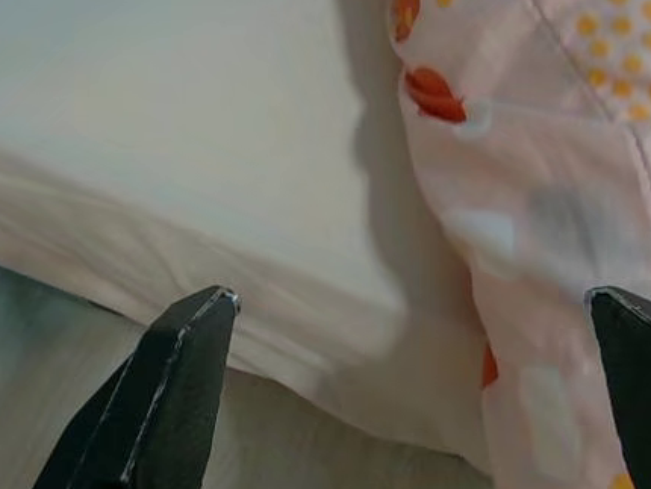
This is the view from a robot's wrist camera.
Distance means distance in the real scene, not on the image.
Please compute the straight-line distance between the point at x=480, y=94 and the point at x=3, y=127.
21.1 centimeters
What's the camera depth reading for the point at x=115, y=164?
28.3 centimeters
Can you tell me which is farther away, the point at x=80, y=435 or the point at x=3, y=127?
The point at x=3, y=127
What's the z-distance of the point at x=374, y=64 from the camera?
30.4 centimeters
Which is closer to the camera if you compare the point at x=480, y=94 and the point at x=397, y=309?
The point at x=480, y=94
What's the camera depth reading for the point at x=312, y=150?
28.7 centimeters
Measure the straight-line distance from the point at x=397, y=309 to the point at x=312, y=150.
8.3 centimeters
